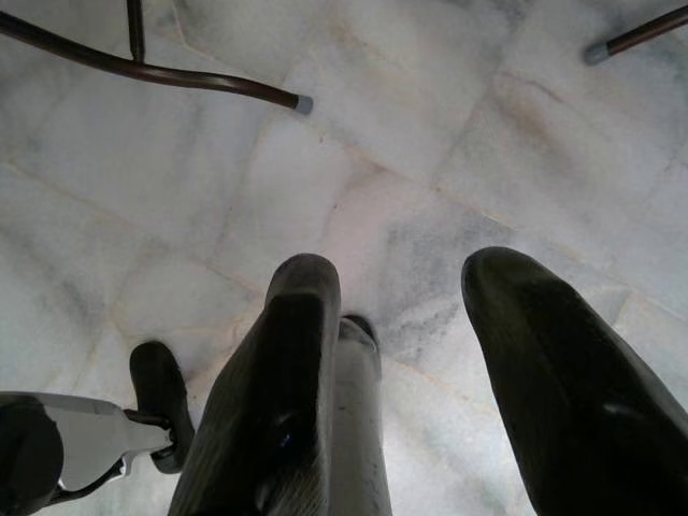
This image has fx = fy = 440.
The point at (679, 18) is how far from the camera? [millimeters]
That's 549 millimeters.

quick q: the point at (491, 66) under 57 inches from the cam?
yes

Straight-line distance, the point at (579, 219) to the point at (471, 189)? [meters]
That's roughly 0.161 meters.

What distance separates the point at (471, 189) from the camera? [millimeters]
Somewhere near 632 millimeters.

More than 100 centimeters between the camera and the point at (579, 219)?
no

